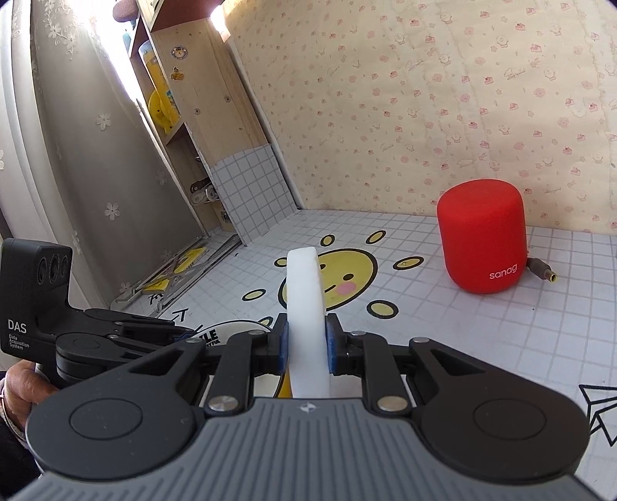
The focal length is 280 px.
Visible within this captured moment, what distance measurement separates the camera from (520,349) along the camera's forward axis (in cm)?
15.4

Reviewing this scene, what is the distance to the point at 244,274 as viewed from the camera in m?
0.42

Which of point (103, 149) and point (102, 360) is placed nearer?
point (102, 360)

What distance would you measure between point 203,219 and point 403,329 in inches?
23.13

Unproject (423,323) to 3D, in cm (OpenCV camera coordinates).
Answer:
(9.4, 6.0, 21.9)

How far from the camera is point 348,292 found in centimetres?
29.6

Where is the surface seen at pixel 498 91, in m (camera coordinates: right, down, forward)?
(0.182, -0.154, 0.201)

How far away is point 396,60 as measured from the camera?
0.845 ft

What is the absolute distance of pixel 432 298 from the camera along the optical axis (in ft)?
0.78

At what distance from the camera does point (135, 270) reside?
58.7 centimetres

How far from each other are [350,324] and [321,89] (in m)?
0.31

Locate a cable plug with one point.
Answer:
(544, 271)

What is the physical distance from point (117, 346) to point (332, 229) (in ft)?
1.15

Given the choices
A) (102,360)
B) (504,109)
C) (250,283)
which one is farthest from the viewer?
(250,283)

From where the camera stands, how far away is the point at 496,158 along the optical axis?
248 millimetres

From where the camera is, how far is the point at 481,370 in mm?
63

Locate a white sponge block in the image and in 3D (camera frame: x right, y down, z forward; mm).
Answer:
(306, 308), at (-2, 27, 133)

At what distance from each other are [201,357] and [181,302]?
15.14 inches

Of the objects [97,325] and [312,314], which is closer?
[312,314]
